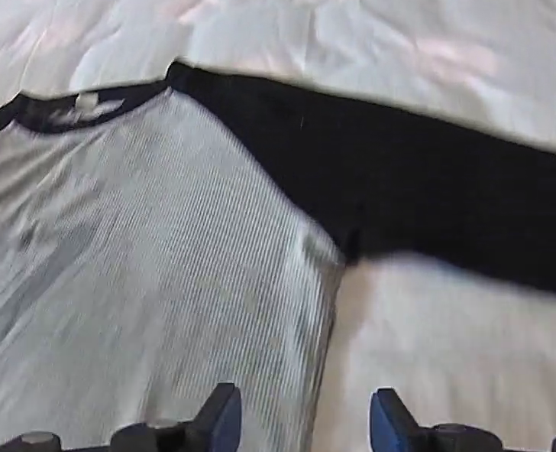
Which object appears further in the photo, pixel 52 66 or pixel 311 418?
pixel 52 66

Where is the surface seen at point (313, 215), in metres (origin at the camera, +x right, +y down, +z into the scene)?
(0.020, -0.006, 0.320)

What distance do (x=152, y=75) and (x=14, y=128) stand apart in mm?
126

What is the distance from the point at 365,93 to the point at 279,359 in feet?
0.69

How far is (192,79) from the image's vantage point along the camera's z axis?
1.427 ft

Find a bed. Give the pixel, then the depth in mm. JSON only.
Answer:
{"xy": [394, 3], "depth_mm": 487}

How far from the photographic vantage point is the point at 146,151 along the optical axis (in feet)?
1.29

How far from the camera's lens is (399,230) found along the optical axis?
303 millimetres

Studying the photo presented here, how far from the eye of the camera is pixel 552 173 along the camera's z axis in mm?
316

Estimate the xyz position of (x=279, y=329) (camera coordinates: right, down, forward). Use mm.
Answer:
(0, 51, 281)

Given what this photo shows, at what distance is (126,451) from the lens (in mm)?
85

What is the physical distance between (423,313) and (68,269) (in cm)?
20.7

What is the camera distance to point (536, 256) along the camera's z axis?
0.918 ft

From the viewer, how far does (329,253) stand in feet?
0.99

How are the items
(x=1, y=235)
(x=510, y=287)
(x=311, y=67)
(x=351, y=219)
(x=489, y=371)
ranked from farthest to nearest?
(x=311, y=67) → (x=1, y=235) → (x=351, y=219) → (x=510, y=287) → (x=489, y=371)

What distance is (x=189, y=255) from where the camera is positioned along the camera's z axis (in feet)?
1.05

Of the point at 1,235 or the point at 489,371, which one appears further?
the point at 1,235

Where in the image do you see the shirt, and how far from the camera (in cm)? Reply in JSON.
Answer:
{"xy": [105, 271], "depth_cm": 32.5}

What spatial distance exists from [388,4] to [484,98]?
0.540 ft
